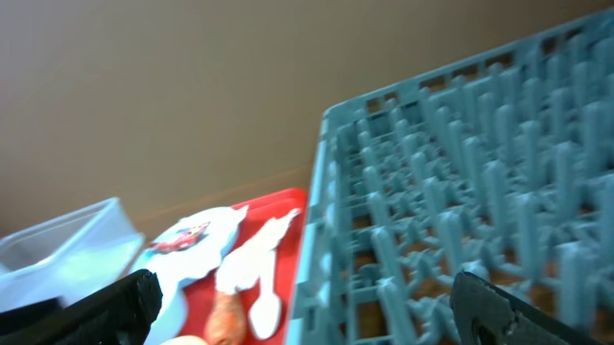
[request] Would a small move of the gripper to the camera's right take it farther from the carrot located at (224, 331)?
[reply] yes
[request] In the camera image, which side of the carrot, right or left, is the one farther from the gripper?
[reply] left
